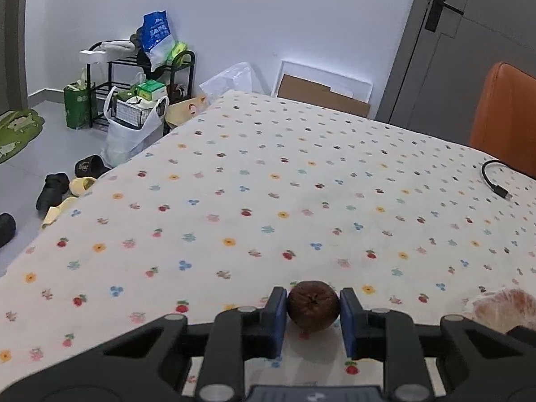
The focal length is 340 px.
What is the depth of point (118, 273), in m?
0.154
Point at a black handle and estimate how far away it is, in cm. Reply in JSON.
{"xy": [439, 1], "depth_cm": 120.4}
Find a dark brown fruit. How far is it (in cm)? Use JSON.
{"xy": [312, 306], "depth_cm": 13.5}
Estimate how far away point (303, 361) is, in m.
0.146
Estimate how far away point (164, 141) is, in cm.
26.9
